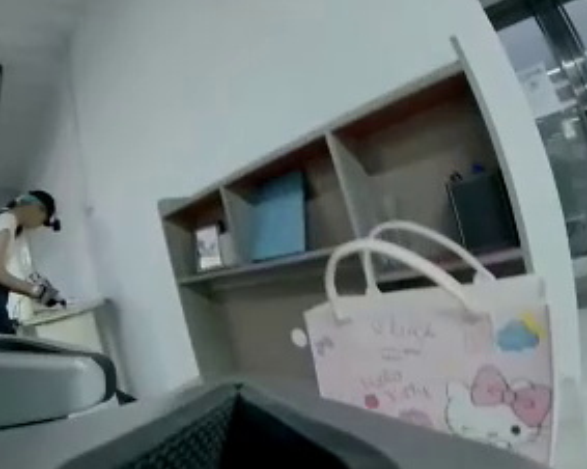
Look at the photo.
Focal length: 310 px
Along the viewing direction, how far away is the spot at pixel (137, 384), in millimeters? Depth: 1490 mm.
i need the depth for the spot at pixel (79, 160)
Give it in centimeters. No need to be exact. Looks like 165 cm.
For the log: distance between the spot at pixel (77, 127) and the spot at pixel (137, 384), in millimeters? I'd say 1613 mm.
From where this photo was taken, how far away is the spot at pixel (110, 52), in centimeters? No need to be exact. That's 129 cm.
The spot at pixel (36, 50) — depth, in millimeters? 1640 mm.
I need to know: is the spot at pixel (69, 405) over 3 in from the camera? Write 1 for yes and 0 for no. 1
